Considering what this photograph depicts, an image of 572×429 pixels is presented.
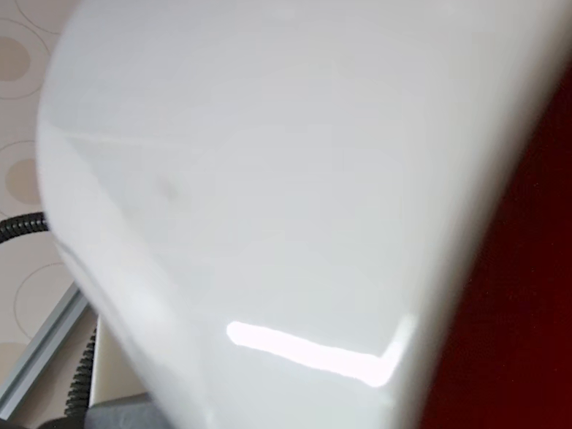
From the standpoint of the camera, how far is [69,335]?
28.00 inches

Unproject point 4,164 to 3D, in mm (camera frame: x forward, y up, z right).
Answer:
(754, 57, -352)

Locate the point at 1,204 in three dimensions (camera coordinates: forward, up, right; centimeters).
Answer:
(74.3, 0.6, -35.2)

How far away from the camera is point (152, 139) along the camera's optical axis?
61mm

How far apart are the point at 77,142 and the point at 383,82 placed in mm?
51

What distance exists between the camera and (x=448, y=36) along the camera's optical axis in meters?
0.037

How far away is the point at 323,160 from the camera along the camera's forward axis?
4.2 centimetres

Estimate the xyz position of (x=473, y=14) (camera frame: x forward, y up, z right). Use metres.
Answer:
(0.036, 0.014, 0.015)

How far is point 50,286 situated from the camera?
0.733 metres

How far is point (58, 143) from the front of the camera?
0.083 meters

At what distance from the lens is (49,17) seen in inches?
31.49

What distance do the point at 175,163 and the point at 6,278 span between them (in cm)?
75.2

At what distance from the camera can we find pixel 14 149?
759mm

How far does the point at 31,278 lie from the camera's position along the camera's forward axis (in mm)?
731
